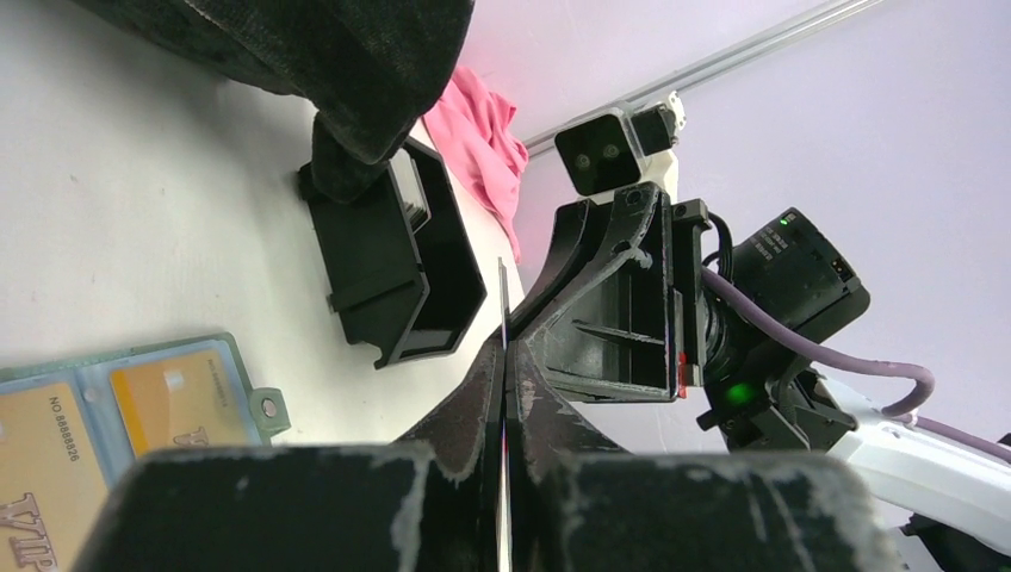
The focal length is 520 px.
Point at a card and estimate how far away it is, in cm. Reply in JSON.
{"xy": [180, 410], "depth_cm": 23.2}
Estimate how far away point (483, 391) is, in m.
0.101
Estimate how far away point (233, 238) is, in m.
0.313
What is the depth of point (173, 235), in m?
0.273
